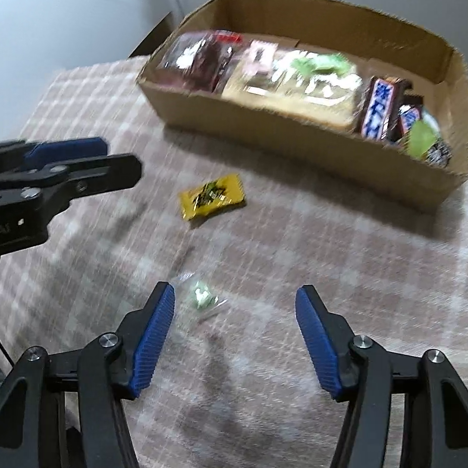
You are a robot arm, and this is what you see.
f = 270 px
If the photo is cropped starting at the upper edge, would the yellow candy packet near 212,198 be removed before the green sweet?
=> yes
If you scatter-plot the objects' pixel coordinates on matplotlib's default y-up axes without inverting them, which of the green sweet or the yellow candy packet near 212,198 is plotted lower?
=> the yellow candy packet
